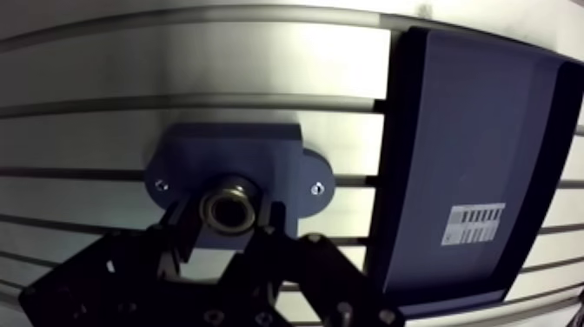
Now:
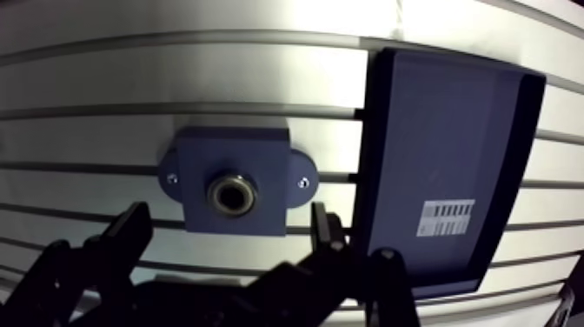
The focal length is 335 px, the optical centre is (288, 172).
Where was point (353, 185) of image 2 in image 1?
[372, 189]
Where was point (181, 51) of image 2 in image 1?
[168, 34]
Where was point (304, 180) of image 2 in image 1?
[318, 185]
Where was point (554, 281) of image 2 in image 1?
[575, 284]
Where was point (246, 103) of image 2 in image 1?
[246, 94]
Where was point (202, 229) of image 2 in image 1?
[197, 243]
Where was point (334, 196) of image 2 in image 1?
[351, 202]
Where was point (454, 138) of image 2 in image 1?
[487, 135]
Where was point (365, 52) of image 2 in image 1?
[387, 32]
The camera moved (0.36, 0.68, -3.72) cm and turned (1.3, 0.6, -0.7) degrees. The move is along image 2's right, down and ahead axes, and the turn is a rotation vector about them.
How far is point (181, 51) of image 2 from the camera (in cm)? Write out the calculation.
Same point in image 1: (168, 34)
Lens distortion: too large to triangulate
Estimated depth ~ 20.4 cm
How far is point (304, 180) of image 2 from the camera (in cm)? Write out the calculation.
Same point in image 1: (318, 185)
Lens distortion: small
With the camera's turn undone = (318, 185) rotated by (-1.3, -0.6, 0.7) degrees = (314, 193)
Parallax in y = 193 - 180 = 13 px
Pixels from centre = 193 - 172 = 21 px
Depth = (focal length * move down - pixels from centre * move ahead) / parallax = (335 * 0.68 - 21 * (-3.72)) / 13 = (227.8 - (-78.12)) / 13 = 305.92 / 13 = 23.5 cm
